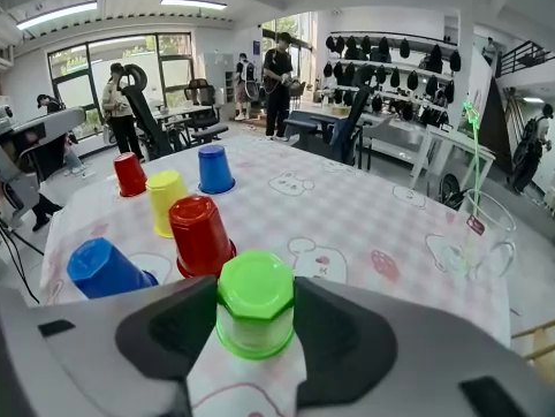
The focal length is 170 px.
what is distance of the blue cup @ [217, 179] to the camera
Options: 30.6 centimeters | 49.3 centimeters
30.6 centimeters
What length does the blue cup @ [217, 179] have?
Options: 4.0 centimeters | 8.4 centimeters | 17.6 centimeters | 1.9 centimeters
8.4 centimeters
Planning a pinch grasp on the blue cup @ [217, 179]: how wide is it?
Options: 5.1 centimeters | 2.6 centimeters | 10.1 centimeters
5.1 centimeters
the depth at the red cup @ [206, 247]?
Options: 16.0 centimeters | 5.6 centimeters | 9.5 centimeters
16.0 centimeters
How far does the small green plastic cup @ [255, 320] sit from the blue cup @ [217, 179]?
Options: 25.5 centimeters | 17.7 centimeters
25.5 centimeters
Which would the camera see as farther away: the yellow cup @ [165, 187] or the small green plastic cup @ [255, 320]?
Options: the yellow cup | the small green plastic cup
the yellow cup
